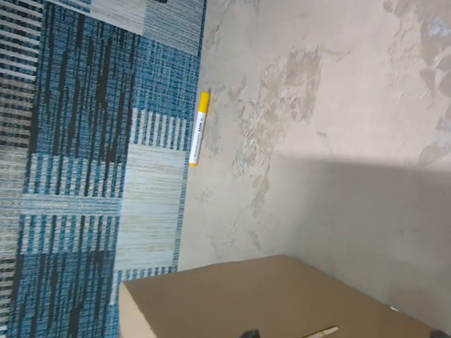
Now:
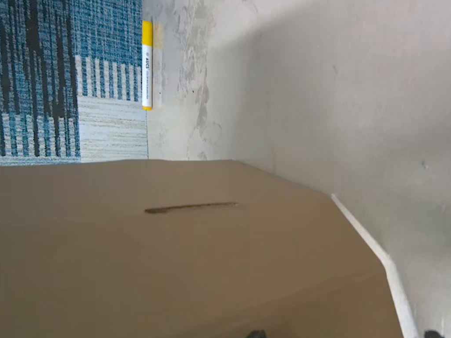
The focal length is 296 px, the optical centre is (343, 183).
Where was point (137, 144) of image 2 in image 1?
[172, 189]
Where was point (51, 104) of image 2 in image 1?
[106, 150]
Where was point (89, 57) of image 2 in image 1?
[144, 110]
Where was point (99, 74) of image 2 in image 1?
[150, 125]
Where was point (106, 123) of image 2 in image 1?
[149, 168]
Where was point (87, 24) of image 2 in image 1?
[147, 82]
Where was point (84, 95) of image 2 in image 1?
[134, 143]
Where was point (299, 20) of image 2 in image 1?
[372, 179]
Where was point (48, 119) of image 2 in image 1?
[101, 163]
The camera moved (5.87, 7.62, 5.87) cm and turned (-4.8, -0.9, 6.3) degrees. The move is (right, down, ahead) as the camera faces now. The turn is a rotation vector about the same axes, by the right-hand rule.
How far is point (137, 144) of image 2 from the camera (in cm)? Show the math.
In image 1: (172, 189)
Lens distortion: small
With the camera's turn undone = (172, 189) rotated by (4.8, 0.9, -6.3) degrees = (179, 183)
Parallax in x = 179 − 137 = 42 px
Pixels from centre = 179 − 343 = -164 px
Depth = (focal length × move right − pixels from centre × move ahead) ÷ parallax = (296 × 5.87 − (-164) × 5.87) ÷ 42 = (1737.52 − (-962.68)) ÷ 42 = 2700.2 ÷ 42 = 64.3 cm
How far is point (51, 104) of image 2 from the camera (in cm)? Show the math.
In image 1: (106, 150)
Lens distortion: small, but non-square pixels can throw off triangulation
Depth ≈ 54.7 cm
